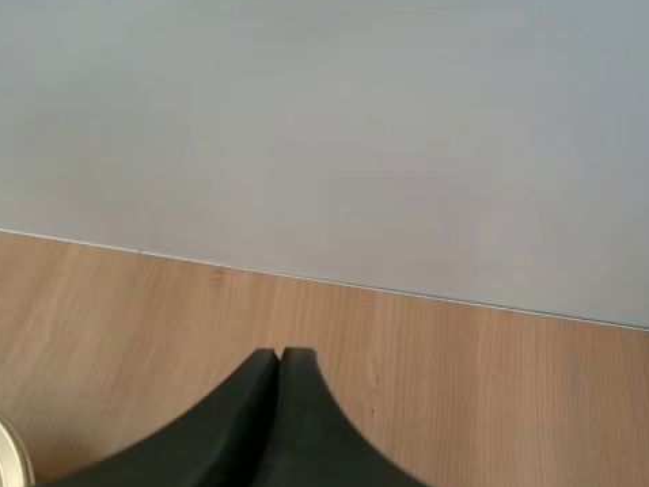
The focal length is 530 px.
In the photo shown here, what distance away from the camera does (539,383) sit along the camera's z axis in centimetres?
38.3

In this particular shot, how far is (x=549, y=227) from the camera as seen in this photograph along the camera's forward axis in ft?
1.04

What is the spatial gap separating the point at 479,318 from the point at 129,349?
272mm

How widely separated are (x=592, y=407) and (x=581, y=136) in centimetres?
22.0

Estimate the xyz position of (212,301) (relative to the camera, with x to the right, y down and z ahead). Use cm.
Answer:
(-8.9, 4.7, 42.7)

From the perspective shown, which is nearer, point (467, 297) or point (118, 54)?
point (118, 54)

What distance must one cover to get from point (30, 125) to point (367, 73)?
0.22 meters

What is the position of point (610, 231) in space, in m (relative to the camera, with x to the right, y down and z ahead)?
(0.173, -0.007, 0.311)

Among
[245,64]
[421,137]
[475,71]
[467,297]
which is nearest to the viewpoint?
[475,71]

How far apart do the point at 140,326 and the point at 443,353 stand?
235 millimetres

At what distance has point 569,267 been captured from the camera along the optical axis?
1.156 feet

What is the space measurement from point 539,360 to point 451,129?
8.56 inches

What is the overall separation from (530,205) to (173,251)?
0.935 ft

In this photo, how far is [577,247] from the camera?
1.085 ft

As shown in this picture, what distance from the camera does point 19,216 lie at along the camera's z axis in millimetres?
441

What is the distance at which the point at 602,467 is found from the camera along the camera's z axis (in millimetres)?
352

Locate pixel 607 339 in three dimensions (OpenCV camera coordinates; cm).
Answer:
(21.9, 7.5, 39.9)

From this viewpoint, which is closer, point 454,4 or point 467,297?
point 454,4

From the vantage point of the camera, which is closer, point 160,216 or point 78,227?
point 160,216

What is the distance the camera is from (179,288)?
0.43m

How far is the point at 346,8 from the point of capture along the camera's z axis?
0.22 meters

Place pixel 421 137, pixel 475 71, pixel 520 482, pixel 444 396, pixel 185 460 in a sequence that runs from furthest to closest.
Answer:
pixel 444 396 > pixel 520 482 > pixel 421 137 > pixel 475 71 > pixel 185 460

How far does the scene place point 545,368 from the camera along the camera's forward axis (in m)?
0.39
